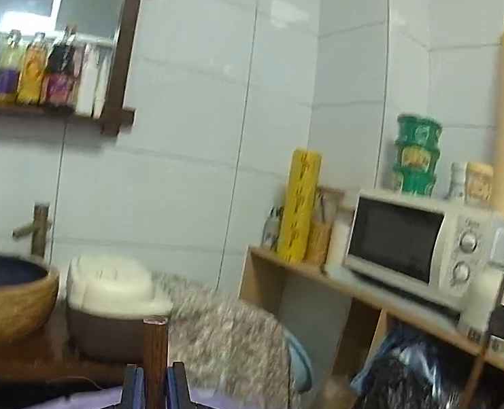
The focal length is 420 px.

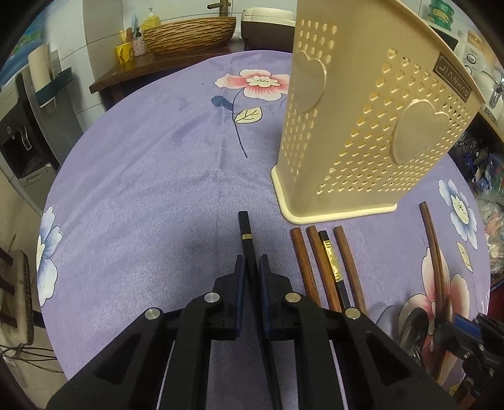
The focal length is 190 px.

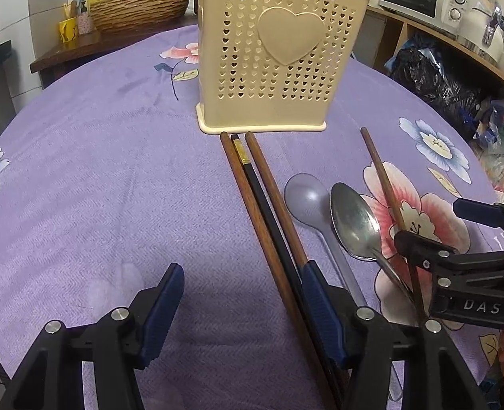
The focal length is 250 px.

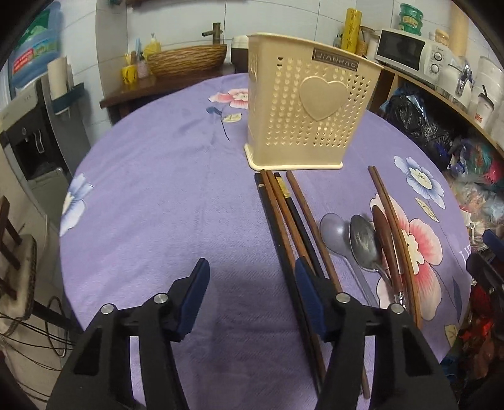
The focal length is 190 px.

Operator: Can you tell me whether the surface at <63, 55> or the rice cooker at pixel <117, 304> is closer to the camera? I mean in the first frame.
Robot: the rice cooker at pixel <117, 304>
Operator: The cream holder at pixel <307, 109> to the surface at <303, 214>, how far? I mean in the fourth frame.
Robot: 10.6 centimetres
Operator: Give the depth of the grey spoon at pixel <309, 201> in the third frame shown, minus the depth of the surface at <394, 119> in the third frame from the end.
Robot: 9.5 centimetres
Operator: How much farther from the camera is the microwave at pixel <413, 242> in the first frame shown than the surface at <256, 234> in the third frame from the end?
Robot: 89.6 centimetres
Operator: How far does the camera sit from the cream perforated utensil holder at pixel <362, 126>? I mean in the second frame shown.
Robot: 7.1 centimetres
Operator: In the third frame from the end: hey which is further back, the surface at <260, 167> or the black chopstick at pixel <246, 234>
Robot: the surface at <260, 167>
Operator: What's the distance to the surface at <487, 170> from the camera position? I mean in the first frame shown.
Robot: 97.1 centimetres
